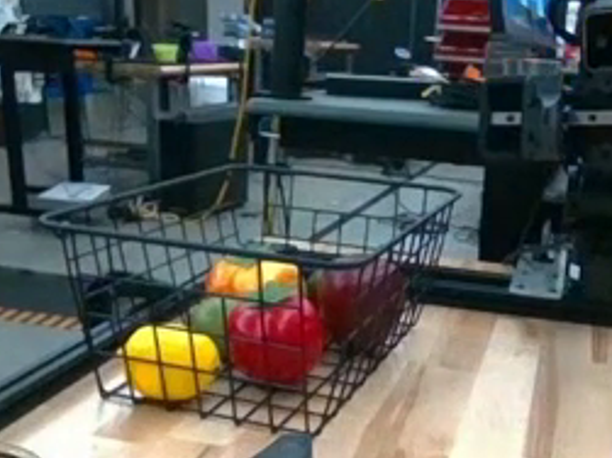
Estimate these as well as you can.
Query: Could you tell me the width of the red pepper at (279, 322) (centimeters)? Number only.
Result: 6.6
